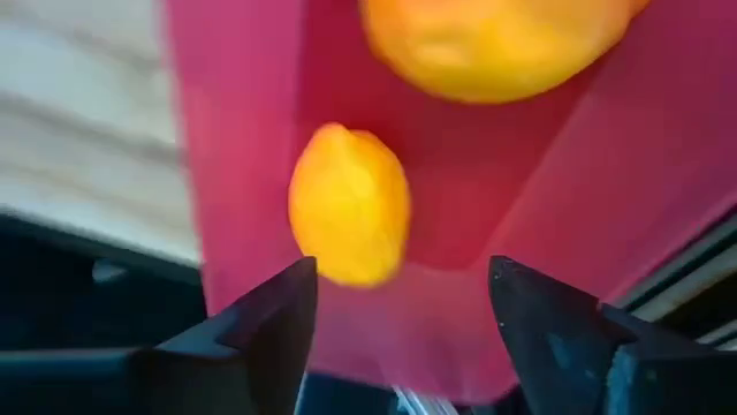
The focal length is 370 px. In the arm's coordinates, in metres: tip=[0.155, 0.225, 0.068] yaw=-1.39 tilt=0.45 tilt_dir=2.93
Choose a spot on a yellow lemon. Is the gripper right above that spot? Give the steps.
Yellow lemon: at (349, 188)
Going straight down, the gripper lands at: (430, 139)
Gap right in the image ≈ -0.024 m
Gap up in the image ≈ 0.006 m (measured parallel to the ground, though from here the point appears below the landing spot)
Image right, in the arm's axes = (cos(yaw), sin(yaw)) = (cos(-1.39), sin(-1.39)) = (0.180, -0.984)
Image up, in the arm's axes = (-sin(yaw), cos(yaw)) = (0.984, 0.180)
Move = gap right * image right + gap up * image up = -0.024 * (0.180, -0.984) + 0.006 * (0.984, 0.180) = (0.002, 0.025) m
New position = tip + move = (0.155, 0.225) + (0.002, 0.025) = (0.157, 0.250) m
Length of the move = sqrt(0.002^2 + 0.025^2) = 0.025 m
Lined up (within 0.02 m)? 0.025 >= 0.02, so no
